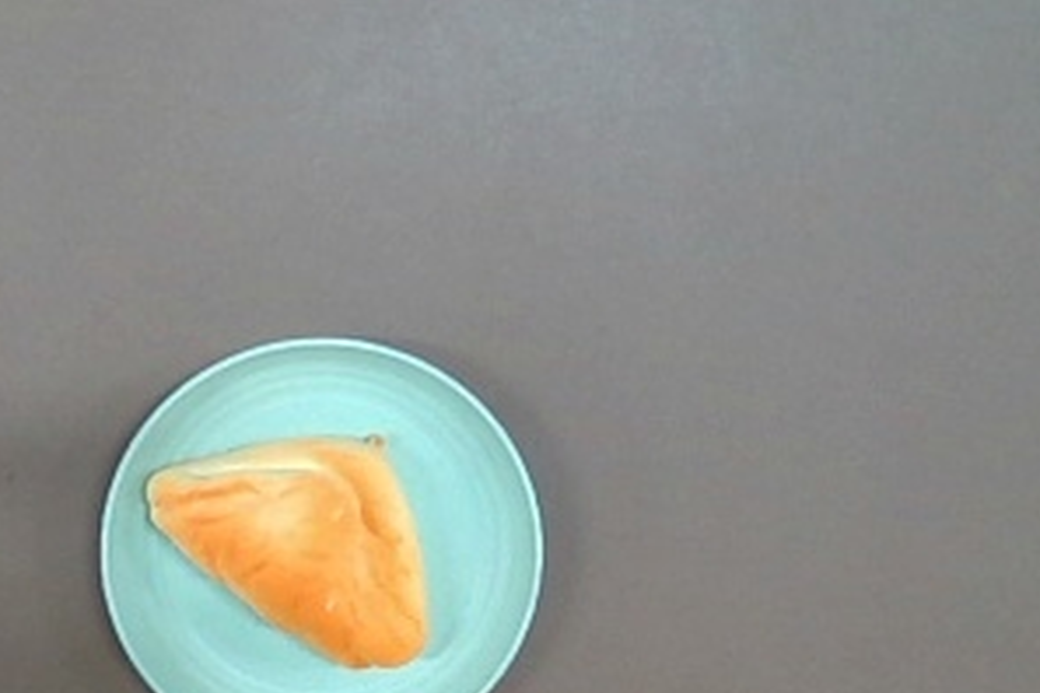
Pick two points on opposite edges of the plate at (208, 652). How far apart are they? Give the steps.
True size ≈ 20.1 cm
Opposite edges: (103, 553), (541, 553)
Size in pixels = 541 − 103 = 438 px
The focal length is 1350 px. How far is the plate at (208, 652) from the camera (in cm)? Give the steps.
Depth = focal length × true size / size in pixels = 1350 × 20.1 / 438 = 62.0 cm
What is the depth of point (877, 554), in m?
0.639
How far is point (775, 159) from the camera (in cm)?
60.2
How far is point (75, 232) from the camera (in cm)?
60.7
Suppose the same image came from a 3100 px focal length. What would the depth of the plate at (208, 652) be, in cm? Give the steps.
Depth = focal length × true size / size in pixels = 3100 × 20.1 / 438 = 142.3 cm
